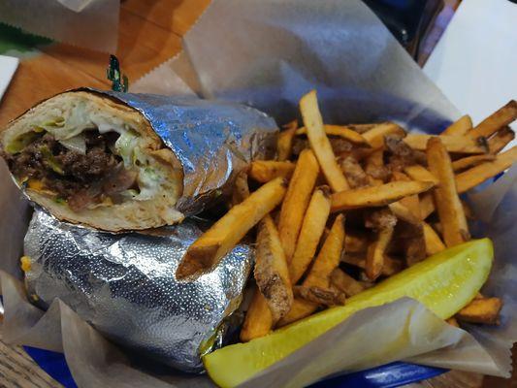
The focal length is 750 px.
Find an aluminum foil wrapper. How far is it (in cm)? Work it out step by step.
Location: (137, 286)
Endpoints: (24, 249), (228, 315)
Size in pixels = √((228 − 24)² + (315 − 249)²) = 214 px
True size ≈ 8.2 cm
Distance = focal length × true size ÷ size in pixels = 750 × 8.2 ÷ 214 = 28.7 cm
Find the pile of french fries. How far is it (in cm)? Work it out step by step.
Location: (351, 210)
Endpoints: (179, 277), (514, 149)
Size in pixels = √((514 − 179)² + (277 − 149)²) = 359 px
True size ≈ 14.4 cm
Distance = focal length × true size ÷ size in pixels = 750 × 14.4 ÷ 359 = 30.1 cm
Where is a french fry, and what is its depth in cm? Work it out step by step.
Location: (297, 201)
Endpoints: (287, 260), (309, 149)
Size in pixels = √((309 − 287)² + (260 − 149)²) = 113 px
True size ≈ 4.4 cm
Distance = focal length × true size ÷ size in pixels = 750 × 4.4 ÷ 113 = 29.2 cm
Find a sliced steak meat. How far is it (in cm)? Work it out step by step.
Location: (75, 168)
Endpoints: (2, 155), (136, 177)
Size in pixels = √((136 − 2)² + (177 − 155)²) = 136 px
True size ≈ 4.9 cm
Distance = focal length × true size ÷ size in pixels = 750 × 4.9 ÷ 136 = 27.0 cm
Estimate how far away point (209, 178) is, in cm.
28.9
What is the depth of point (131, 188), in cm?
27.2
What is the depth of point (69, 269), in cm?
28.7
